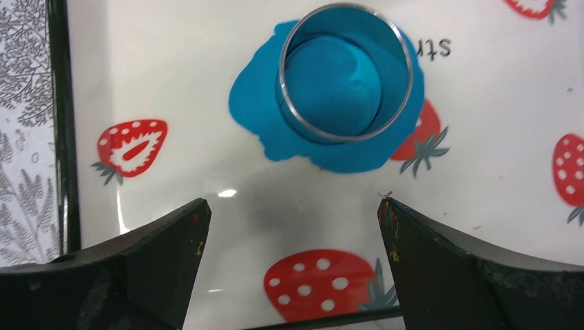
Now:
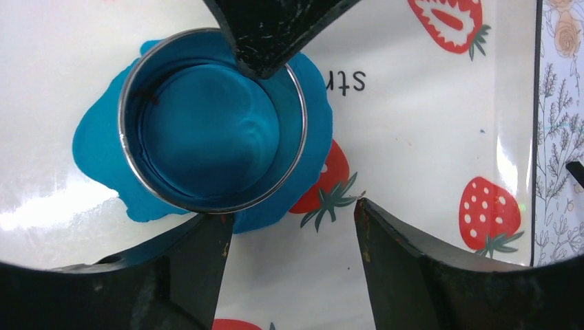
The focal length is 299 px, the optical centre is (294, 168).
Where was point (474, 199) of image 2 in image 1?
[567, 155]
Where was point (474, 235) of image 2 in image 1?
[572, 192]
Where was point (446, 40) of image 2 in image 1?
[525, 7]
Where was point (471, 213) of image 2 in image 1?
[565, 169]
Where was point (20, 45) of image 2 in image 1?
[198, 32]
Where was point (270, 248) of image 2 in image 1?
[375, 190]
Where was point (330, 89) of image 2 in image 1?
[420, 55]
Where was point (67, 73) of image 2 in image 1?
[225, 49]
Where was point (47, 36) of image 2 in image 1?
[214, 24]
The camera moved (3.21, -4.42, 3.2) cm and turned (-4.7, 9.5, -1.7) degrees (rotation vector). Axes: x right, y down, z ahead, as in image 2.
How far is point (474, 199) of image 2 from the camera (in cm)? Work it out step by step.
In image 1: (567, 155)
Lens distortion: small
Corrected for the turn = (567, 155) rotated by (4.7, -9.5, 1.7) degrees = (489, 140)
Shift in y = 140 − 199 = -59 px
Pixels from centre = 140 − 168 = -28 px
Depth = (focal length × move down − pixels from centre × move ahead) / shift = (299 × (-4.42) − (-28) × 3.2) / (-59) = (-1321.58 − (-89.6)) / (-59) = -1231.98 / (-59) = 20.9 cm
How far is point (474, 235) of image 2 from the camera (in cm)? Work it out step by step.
In image 1: (572, 192)
Lens distortion: small
Corrected for the turn = (572, 192) rotated by (4.7, -9.5, 1.7) degrees = (490, 172)
Shift in y = 172 − 235 = -63 px
Pixels from centre = 172 − 168 = 4 px
Depth = (focal length × move down − pixels from centre × move ahead) / shift = (299 × (-4.42) − 4 × 3.2) / (-63) = (-1321.58 − 12.8) / (-63) = -1334.38 / (-63) = 21.2 cm
